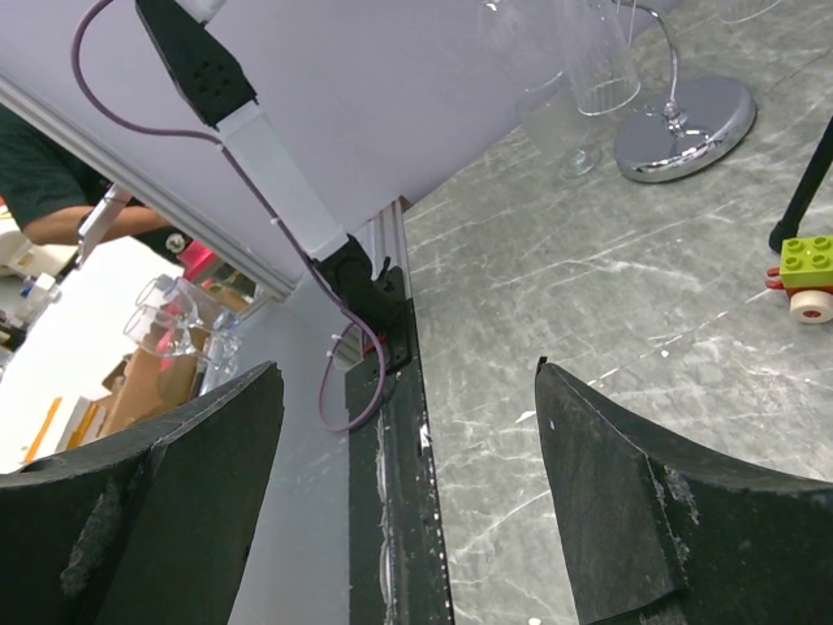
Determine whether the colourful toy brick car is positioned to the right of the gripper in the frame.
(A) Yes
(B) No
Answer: A
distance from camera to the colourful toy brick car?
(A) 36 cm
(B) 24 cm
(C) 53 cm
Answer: A
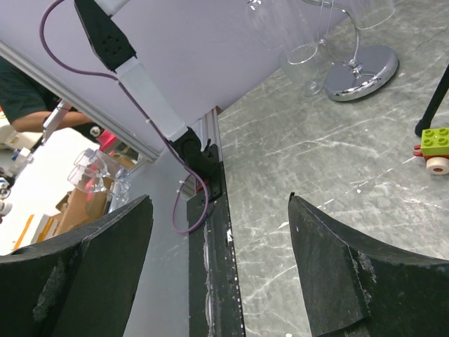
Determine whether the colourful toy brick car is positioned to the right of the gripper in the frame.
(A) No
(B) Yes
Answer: B
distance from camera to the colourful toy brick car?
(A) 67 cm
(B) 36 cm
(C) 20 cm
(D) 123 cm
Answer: B
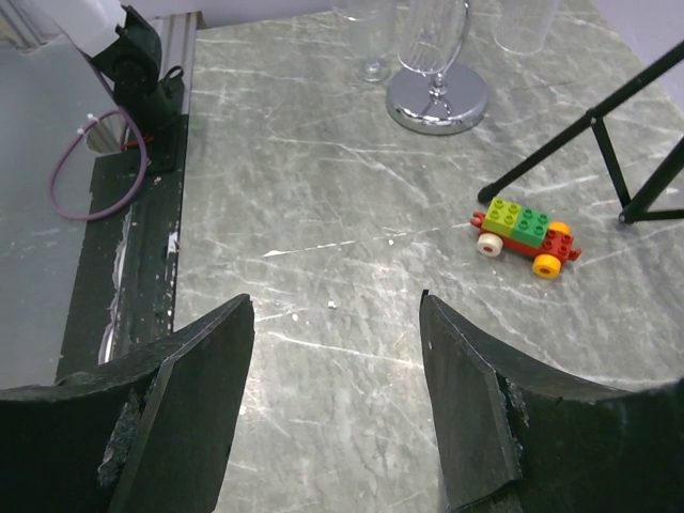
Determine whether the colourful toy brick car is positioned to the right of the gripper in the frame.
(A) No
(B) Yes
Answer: B
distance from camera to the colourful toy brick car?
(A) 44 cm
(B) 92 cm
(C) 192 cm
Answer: A
